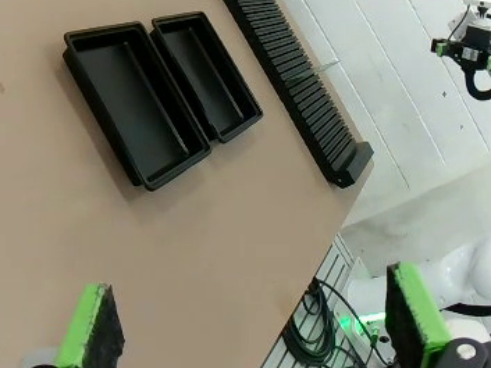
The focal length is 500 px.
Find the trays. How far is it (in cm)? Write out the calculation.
Position in the image: (135, 106)
Opposite edges: (96, 28), (177, 175)
Size in the image = √((177 − 96)² + (175 − 28)²) = 168 px
Real size ≈ 19.1 cm
Distance from the camera = focal length × real size / size in the image = 500 × 19.1 / 168 = 56.8 cm
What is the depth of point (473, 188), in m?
1.965
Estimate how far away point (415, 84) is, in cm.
201.0
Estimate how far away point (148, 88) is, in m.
0.616
